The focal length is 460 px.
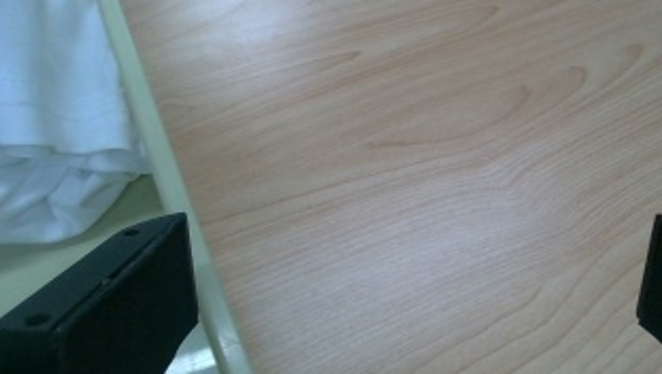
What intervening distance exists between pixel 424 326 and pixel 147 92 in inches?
5.05

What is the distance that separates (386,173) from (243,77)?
9.0 centimetres

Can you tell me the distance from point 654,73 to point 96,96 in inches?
11.41

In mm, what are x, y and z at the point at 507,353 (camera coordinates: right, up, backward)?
(70, -66, -175)

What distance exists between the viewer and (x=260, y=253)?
19.4 centimetres

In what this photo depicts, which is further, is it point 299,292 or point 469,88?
point 469,88

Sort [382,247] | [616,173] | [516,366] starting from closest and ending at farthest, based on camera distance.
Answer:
1. [516,366]
2. [382,247]
3. [616,173]

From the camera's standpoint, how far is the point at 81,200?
0.594 feet

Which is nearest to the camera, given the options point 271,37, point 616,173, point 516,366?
point 516,366

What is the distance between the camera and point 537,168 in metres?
0.220

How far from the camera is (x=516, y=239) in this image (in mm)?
200

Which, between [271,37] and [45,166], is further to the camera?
[271,37]

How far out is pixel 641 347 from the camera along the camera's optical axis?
176 mm

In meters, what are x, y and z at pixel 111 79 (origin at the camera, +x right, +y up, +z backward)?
(-0.079, 0.039, -0.177)

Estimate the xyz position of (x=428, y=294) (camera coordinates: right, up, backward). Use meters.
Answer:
(0.041, -0.044, -0.187)

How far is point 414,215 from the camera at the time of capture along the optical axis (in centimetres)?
20.5

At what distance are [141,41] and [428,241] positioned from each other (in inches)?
7.15

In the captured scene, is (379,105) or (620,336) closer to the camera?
(620,336)

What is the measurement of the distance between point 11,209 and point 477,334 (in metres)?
0.180

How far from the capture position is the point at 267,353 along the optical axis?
17.4 cm

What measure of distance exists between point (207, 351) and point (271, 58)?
152 millimetres

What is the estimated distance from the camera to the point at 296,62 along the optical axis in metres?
0.250

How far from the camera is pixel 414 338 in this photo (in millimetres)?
177
